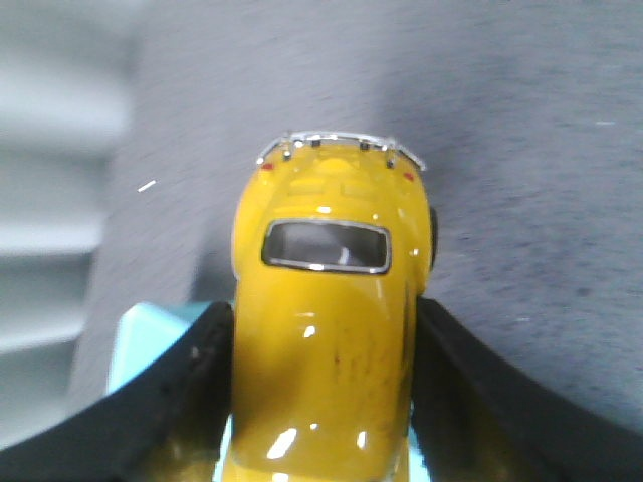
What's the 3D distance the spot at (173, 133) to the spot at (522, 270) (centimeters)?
29.5 centimetres
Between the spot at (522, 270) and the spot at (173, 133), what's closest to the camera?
the spot at (522, 270)
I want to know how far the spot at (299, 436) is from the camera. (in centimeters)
9.1 centimetres
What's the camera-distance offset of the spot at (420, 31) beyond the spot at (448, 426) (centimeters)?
24.5 centimetres
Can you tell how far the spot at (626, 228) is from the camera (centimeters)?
26.4 centimetres
